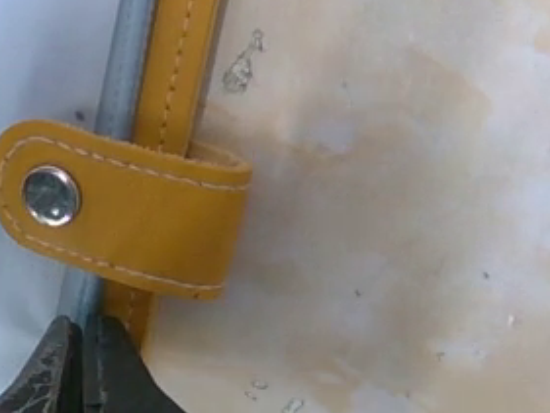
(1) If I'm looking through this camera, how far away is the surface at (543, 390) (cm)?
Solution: 13.5
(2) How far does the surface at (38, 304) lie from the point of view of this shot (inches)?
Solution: 5.8
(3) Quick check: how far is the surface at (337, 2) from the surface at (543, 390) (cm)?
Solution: 6.6
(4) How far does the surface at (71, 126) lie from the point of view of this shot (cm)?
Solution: 12.7
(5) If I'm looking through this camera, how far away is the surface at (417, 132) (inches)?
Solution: 5.2
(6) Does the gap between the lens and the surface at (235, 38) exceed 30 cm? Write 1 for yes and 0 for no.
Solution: 0
